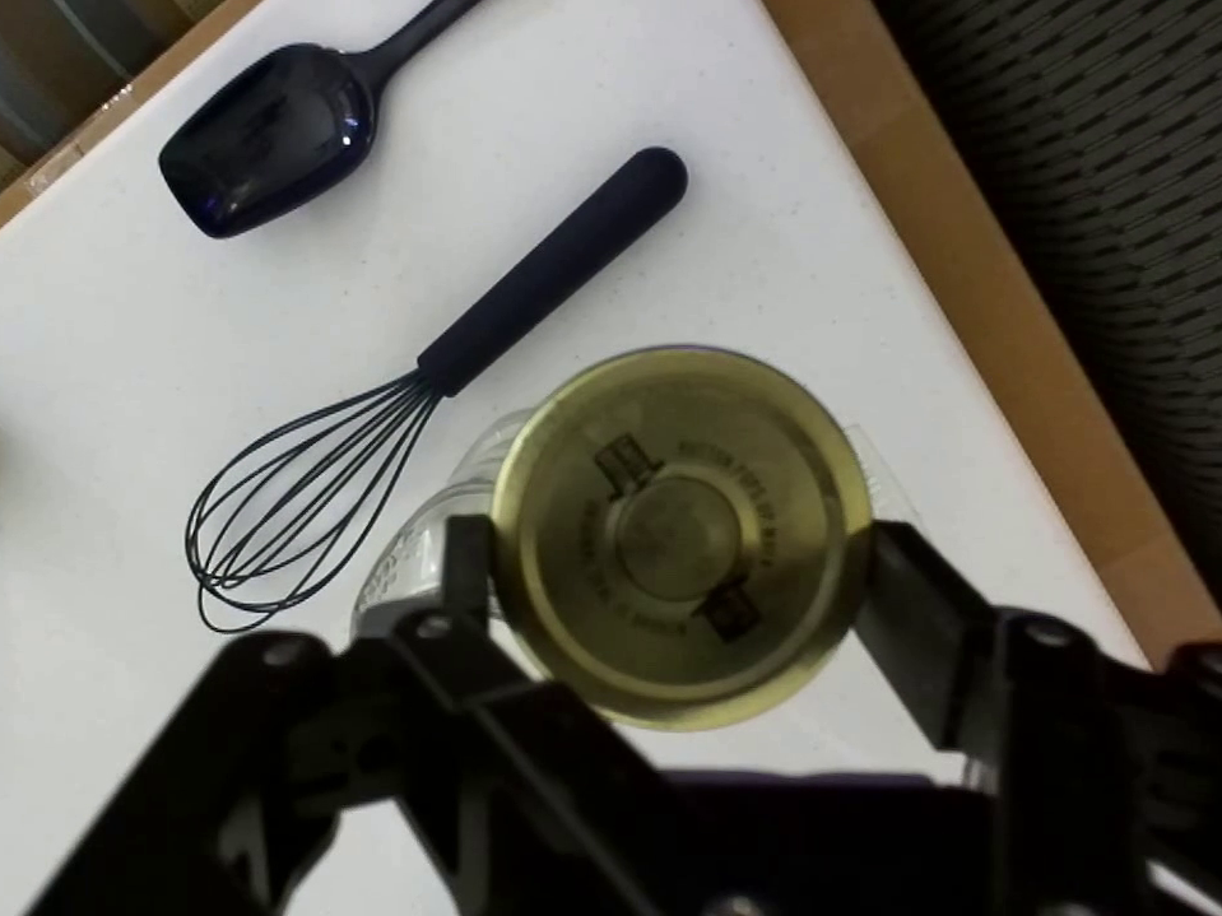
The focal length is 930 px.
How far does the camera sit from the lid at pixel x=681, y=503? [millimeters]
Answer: I'd say 155 mm.
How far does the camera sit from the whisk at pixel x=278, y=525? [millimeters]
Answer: I'd say 423 mm.
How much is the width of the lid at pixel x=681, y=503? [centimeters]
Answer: Approximately 6.1 cm.
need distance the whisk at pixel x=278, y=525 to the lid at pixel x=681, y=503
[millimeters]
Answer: Around 301 mm, point to point.
